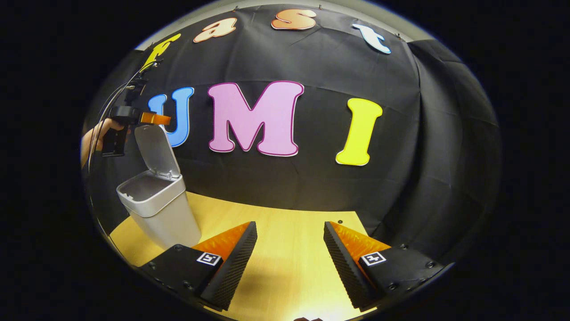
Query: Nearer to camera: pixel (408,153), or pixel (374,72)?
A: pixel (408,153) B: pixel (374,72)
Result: B
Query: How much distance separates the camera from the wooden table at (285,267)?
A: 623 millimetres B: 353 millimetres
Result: B
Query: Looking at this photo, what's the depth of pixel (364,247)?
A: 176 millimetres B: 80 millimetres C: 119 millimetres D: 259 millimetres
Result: B
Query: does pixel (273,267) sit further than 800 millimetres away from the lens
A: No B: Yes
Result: A
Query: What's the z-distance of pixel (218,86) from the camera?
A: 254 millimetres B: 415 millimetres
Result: B
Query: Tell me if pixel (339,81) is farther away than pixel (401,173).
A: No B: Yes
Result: A
